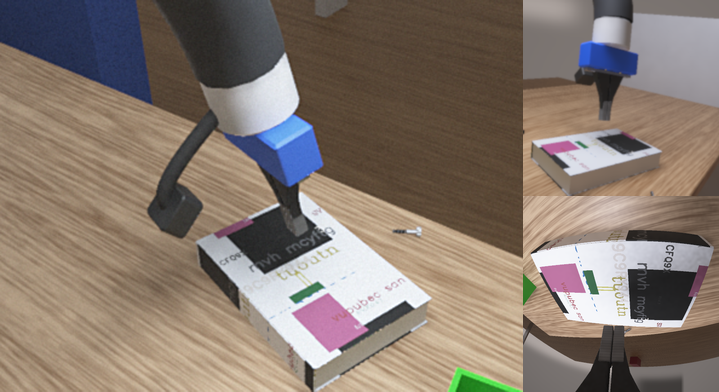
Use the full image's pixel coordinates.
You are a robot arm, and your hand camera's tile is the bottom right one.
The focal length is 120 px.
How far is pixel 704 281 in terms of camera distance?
0.506 feet

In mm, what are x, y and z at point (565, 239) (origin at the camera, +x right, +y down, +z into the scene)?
(-67, -65, 128)

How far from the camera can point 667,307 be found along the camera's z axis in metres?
0.154

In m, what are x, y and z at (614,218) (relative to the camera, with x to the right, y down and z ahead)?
(-0.007, -0.082, 0.116)

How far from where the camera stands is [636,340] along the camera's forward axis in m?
2.229

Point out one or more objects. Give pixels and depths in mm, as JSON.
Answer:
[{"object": "bolt", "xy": [627, 330], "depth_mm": 266}, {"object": "book", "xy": [625, 276], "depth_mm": 128}]

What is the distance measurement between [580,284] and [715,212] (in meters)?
0.183

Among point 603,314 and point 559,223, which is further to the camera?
point 603,314

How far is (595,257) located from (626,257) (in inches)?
1.19

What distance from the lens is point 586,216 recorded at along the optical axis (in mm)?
116

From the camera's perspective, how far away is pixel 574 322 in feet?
0.964

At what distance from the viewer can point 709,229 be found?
102 mm

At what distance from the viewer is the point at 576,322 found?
29.0 centimetres

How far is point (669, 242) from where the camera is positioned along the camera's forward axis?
95 mm

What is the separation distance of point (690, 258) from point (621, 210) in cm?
8.6

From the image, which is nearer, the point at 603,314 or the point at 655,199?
the point at 655,199

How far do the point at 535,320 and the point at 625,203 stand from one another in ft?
1.417
